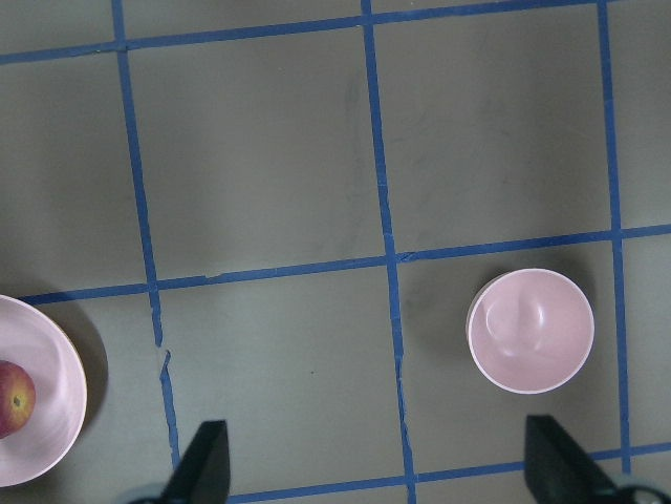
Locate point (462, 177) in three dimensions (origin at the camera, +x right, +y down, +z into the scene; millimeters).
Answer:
(129, -78, 499)

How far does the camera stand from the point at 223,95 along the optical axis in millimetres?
487

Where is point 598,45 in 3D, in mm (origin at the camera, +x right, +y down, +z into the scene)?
(266, -211, 493)

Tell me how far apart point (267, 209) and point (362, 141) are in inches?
4.65

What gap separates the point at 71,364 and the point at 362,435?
30.4 centimetres

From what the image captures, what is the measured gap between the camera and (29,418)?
500 mm

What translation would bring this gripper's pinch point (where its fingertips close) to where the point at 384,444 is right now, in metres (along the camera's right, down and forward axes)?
(0.038, 0.145, 0.356)

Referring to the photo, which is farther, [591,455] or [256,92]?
[591,455]

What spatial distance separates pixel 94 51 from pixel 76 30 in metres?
0.027

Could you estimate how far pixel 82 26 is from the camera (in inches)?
18.85

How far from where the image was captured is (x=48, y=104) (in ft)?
1.585

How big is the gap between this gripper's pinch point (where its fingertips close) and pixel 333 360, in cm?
35.3

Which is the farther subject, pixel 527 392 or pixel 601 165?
pixel 601 165

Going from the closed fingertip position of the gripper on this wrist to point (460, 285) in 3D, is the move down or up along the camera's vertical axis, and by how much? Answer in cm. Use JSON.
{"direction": "up", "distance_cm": 2.5}

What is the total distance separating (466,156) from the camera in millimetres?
498

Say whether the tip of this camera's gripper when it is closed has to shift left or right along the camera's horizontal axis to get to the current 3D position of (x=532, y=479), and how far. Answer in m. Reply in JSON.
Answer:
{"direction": "right", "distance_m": 0.045}

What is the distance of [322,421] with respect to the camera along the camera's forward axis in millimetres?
513

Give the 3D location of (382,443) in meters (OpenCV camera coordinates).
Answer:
(0.048, 0.201, 0.517)

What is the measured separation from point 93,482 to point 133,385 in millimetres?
113

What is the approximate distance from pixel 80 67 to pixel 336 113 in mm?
258

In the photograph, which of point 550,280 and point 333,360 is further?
point 333,360

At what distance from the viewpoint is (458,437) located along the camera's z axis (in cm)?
51.9

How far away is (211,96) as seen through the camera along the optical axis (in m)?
0.487

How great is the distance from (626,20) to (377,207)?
0.315m

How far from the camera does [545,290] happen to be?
489mm
